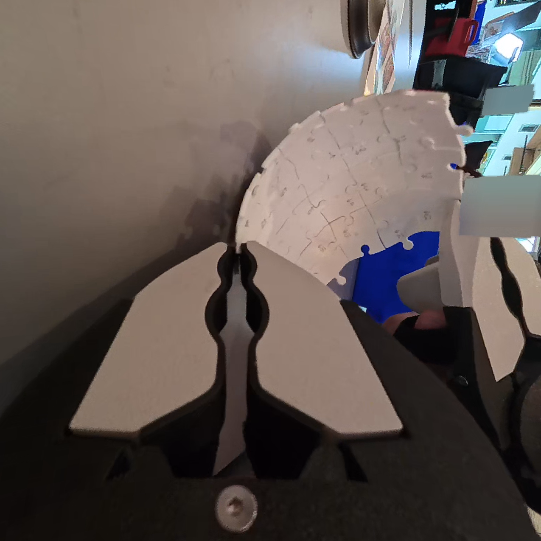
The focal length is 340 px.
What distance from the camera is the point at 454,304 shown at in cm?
18.3

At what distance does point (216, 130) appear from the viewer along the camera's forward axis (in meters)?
0.136

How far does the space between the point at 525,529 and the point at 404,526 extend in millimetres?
20

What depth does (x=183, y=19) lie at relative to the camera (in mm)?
108

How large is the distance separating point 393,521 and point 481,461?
0.023 metres

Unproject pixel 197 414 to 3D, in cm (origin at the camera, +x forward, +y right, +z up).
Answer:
(6.7, -1.5, -2.9)

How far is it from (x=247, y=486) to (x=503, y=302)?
18.4cm

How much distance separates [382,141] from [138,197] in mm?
125

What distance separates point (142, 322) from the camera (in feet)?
0.278

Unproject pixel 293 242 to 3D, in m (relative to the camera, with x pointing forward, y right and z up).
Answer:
(0.198, 0.012, 0.016)

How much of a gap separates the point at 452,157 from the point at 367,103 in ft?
0.181

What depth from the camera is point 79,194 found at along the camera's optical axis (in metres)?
0.085

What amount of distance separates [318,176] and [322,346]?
0.122m

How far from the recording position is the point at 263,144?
0.177 metres

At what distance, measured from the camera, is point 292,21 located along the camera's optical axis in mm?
182

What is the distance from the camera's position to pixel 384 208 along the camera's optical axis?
0.669ft

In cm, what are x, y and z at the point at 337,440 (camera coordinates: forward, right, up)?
(6.3, 1.2, -3.1)

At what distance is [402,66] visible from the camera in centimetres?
60.2
